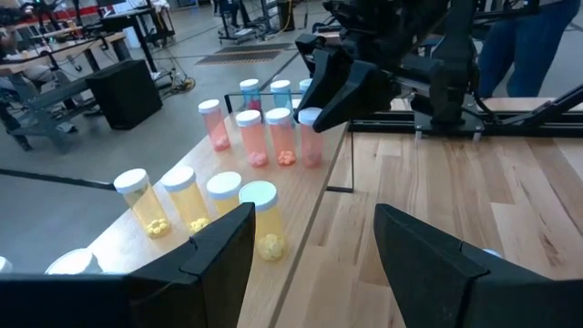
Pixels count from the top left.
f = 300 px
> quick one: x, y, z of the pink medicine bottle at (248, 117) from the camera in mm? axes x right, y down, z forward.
-48, -52, 316
